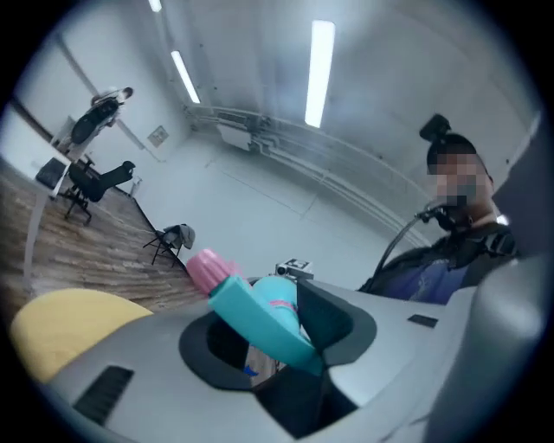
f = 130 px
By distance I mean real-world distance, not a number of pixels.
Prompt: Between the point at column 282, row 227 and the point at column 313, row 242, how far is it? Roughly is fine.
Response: 0.7 metres

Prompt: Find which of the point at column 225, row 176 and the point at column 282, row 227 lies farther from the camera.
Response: the point at column 225, row 176

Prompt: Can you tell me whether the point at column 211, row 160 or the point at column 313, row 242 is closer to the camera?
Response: the point at column 313, row 242

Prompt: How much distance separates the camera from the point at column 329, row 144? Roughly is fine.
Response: 2.5 metres

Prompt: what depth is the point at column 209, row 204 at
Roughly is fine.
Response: 2.8 metres

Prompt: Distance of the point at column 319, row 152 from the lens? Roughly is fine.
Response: 2.7 metres

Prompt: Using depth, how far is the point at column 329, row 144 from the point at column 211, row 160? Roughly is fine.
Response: 3.0 metres

